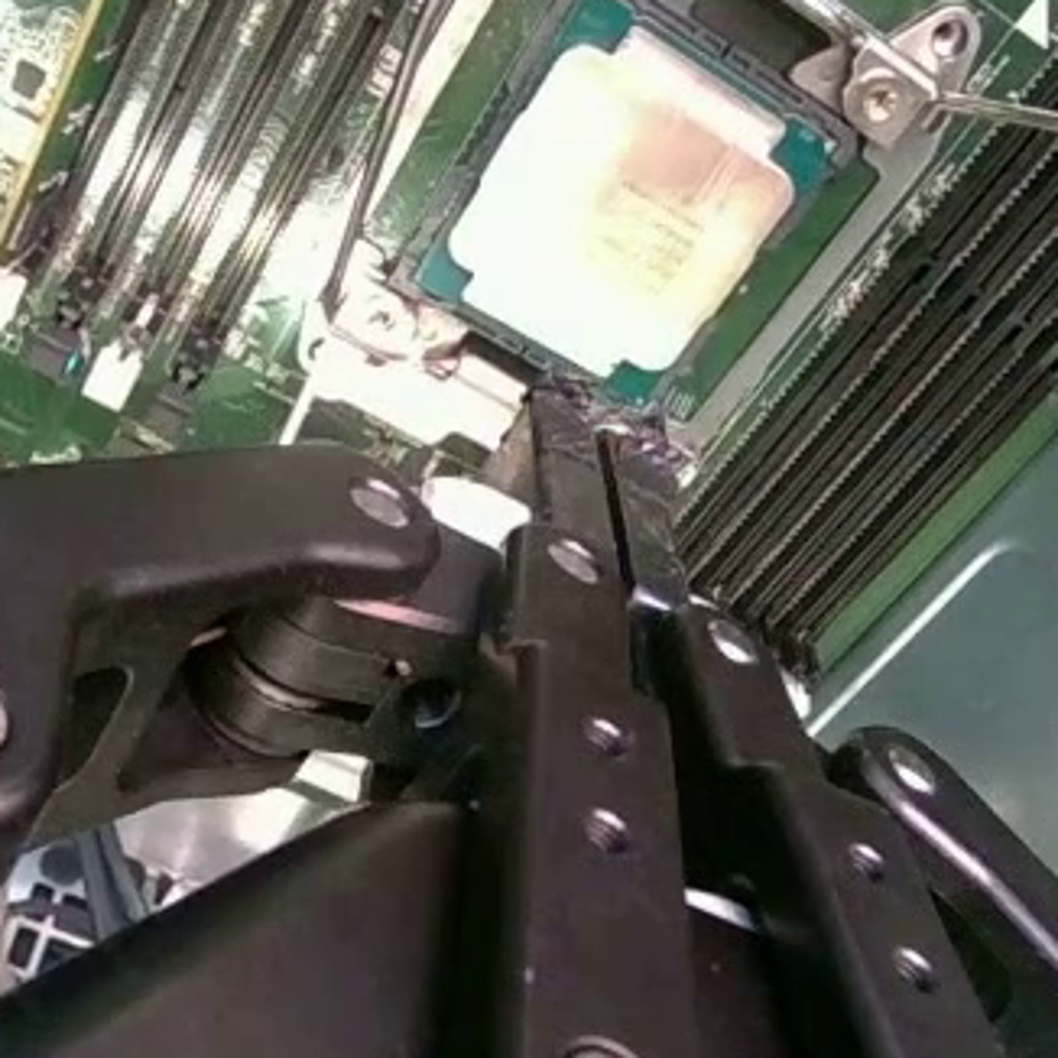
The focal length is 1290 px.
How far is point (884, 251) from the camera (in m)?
0.209
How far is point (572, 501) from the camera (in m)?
0.139
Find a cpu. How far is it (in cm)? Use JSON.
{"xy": [621, 206], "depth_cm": 19.8}
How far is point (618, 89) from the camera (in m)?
0.188
